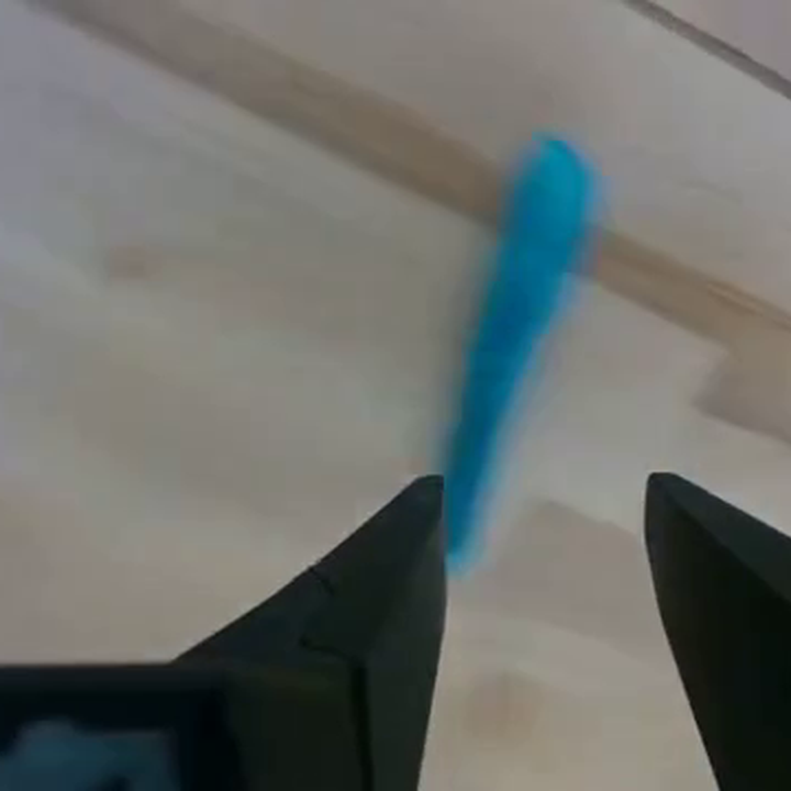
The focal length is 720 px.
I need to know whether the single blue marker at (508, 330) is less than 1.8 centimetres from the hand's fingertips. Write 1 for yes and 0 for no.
0
